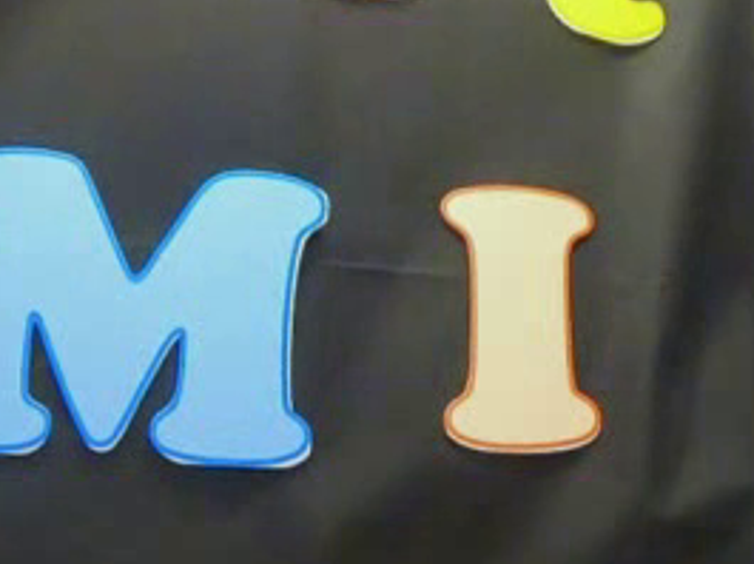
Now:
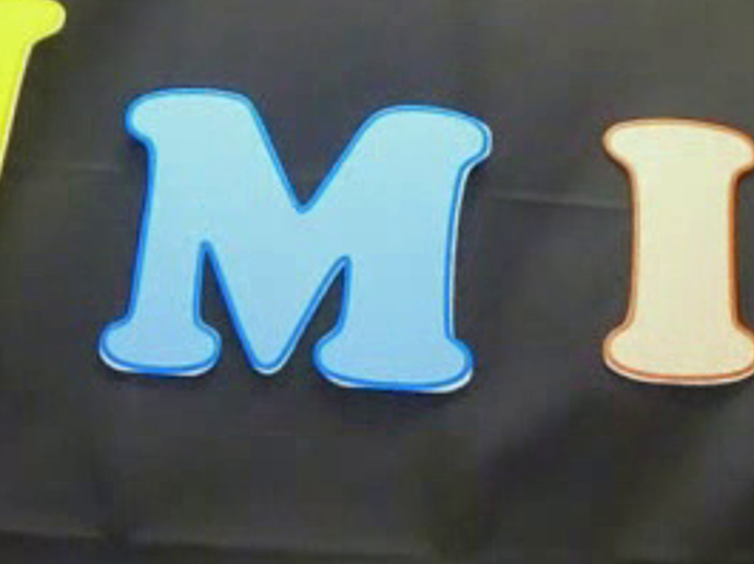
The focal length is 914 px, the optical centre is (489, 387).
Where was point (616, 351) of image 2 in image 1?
[456, 422]
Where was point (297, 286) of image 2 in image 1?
[131, 358]
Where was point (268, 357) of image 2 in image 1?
[101, 434]
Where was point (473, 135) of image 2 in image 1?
[310, 201]
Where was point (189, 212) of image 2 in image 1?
[17, 279]
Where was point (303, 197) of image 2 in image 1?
[135, 265]
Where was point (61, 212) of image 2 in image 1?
out of view
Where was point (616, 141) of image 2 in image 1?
[452, 208]
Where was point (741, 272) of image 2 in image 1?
[578, 338]
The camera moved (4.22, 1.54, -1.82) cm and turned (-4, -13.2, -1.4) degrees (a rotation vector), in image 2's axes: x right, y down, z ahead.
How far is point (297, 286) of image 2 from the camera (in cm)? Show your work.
In image 1: (131, 358)
Lens distortion: too large to triangulate
Depth ≈ 79.8 cm
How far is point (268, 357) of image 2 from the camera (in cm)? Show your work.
In image 1: (101, 434)
Lens distortion: too large to triangulate
Depth ≈ 79.2 cm
